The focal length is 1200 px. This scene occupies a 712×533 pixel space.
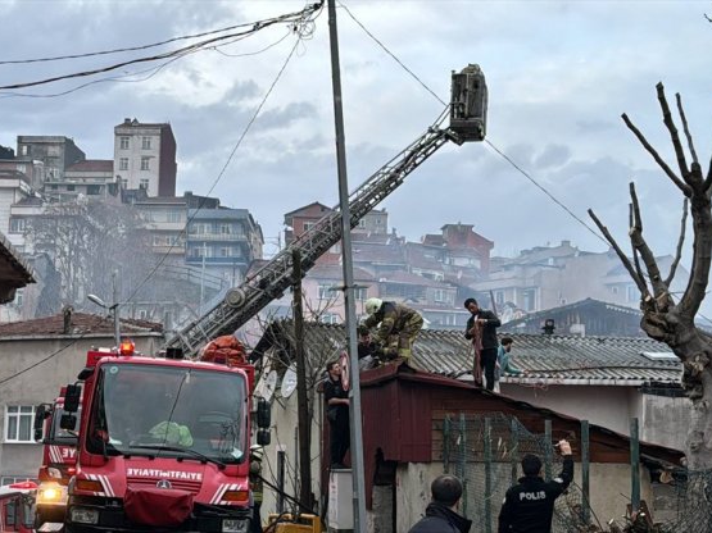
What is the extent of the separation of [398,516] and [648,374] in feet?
33.2

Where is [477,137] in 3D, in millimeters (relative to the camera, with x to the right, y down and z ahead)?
(3801, -4024, 37685)

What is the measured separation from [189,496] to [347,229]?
4808 millimetres

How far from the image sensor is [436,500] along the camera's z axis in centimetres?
751

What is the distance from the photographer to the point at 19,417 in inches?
1887

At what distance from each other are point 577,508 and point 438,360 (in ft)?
44.9

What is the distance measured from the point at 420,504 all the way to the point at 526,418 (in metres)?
1.93

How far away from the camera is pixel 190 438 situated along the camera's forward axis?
1298cm

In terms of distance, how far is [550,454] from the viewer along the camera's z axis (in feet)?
43.1

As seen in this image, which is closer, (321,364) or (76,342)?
(321,364)

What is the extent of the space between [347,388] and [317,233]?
22.0m

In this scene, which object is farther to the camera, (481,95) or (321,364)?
(481,95)

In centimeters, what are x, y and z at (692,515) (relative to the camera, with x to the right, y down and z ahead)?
(300, 223, 1082)

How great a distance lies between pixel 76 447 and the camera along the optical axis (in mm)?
13471

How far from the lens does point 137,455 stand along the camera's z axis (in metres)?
12.7

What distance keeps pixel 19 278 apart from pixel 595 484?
29.4ft

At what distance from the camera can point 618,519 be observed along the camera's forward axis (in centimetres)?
1544

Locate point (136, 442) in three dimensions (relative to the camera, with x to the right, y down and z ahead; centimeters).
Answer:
(-235, 189, 1281)

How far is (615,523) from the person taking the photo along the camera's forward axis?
1172 cm

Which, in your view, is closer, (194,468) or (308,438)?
(194,468)

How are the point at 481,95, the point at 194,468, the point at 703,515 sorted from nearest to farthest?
the point at 703,515, the point at 194,468, the point at 481,95

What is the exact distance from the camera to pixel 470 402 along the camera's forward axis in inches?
679

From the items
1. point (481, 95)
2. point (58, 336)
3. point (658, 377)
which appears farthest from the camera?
point (58, 336)
